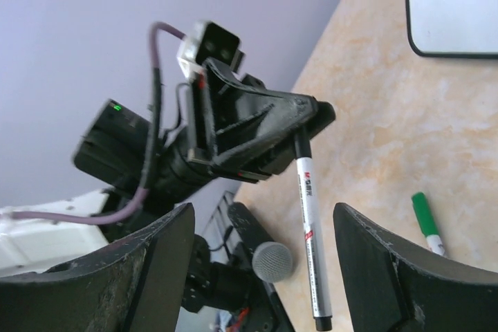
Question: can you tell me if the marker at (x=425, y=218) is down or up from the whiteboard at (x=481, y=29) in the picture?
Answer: Down.

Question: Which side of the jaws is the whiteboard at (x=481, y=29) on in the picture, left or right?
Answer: Right.

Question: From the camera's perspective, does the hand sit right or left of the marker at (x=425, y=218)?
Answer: Left.

